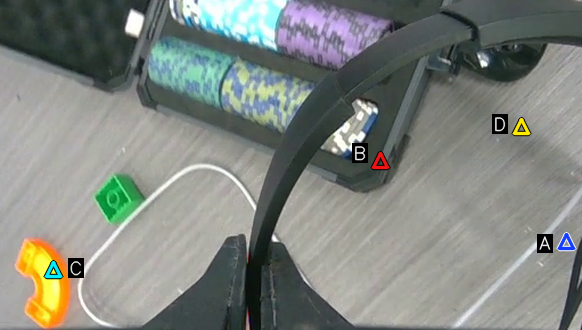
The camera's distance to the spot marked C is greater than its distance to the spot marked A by 0.139 metres.
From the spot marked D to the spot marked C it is 0.422 metres.
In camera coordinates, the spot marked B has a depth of 0.316 metres.
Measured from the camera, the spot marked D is 0.336 metres away.
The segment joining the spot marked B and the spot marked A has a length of 0.130 metres.
